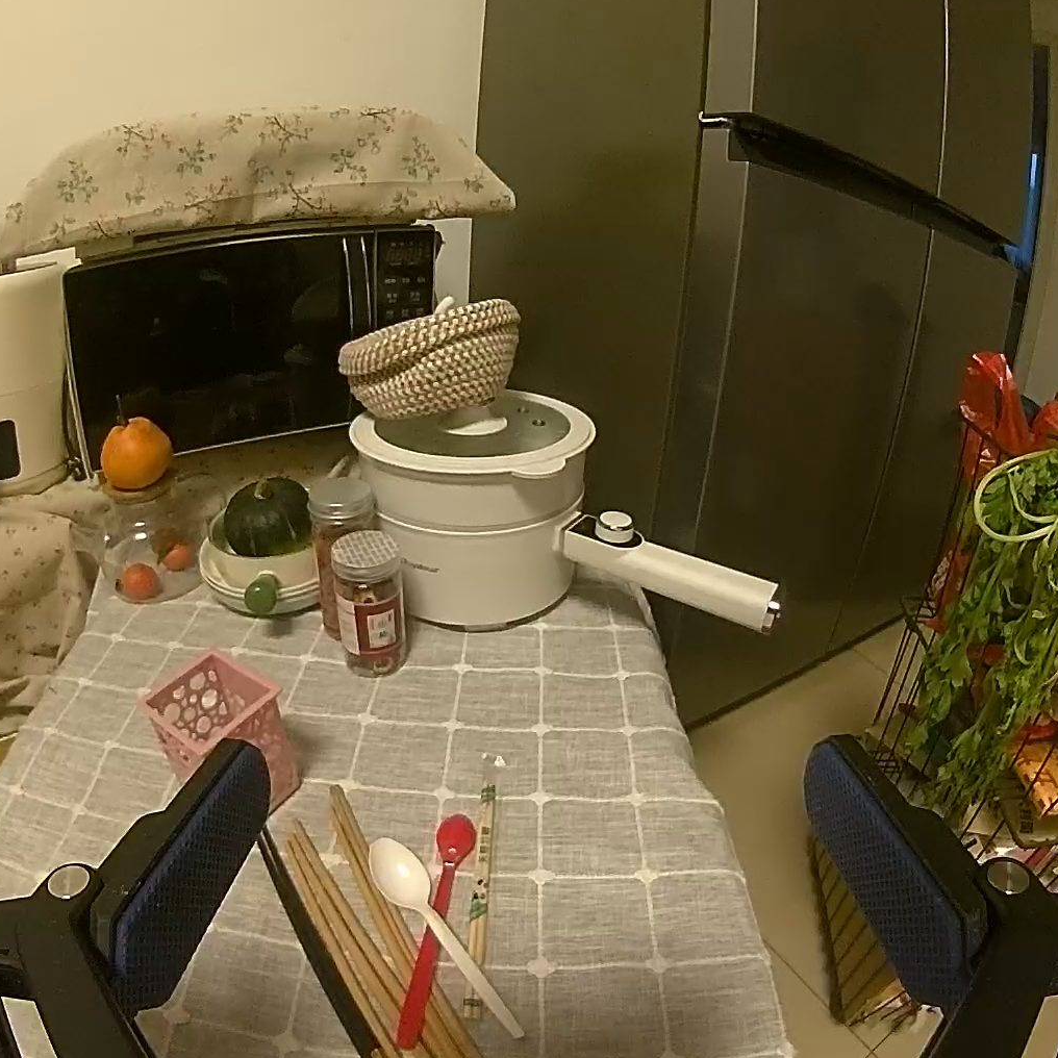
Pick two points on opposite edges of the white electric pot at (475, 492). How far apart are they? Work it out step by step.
True span ~ 19.1 cm
Edge pixels: (564, 594), (565, 404)
Apparent span = sqrt((565 - 564)**2 + (594 - 404)**2) = 190 px
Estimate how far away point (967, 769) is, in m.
0.33
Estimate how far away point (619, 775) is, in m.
0.47
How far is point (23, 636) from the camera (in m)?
0.62
